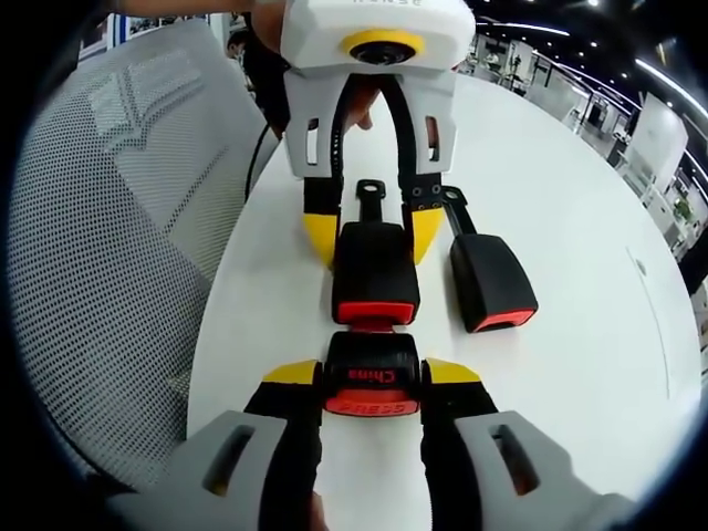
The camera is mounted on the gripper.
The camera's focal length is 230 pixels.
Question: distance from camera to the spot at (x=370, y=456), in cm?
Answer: 10.0 centimetres

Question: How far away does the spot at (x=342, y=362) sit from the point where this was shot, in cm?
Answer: 11.3 centimetres

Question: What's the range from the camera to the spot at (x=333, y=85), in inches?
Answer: 3.7 inches

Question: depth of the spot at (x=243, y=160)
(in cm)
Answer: 23.4 centimetres

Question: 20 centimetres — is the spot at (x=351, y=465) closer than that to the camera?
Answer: yes

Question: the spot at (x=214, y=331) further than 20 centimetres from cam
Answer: no

